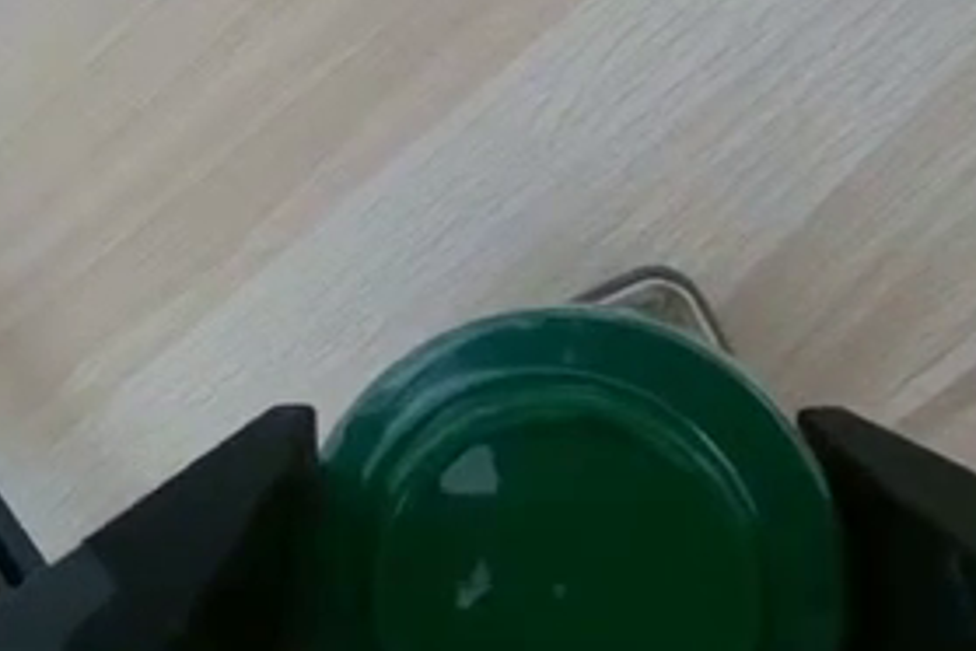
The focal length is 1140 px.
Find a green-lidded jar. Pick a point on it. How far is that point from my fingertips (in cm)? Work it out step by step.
Where the fingertips would meet: at (580, 470), depth ~ 11.0 cm
Green-lidded jar: at (575, 589), depth ~ 8.6 cm
Ahead = object depth - fingertip depth = 8.6 - 11.0 = -2.4 cm
Right of the fingertips ~ -0.3 cm
Down from the fingertips ~ 0.5 cm
Total distance = sqrt(ahead**2 + right**2 + down**2) = sqrt((-2.4)**2 + (-0.3)**2 + 0.5**2) = 2.5 cm
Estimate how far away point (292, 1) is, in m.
0.204
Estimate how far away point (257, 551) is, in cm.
8.1
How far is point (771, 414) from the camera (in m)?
0.089
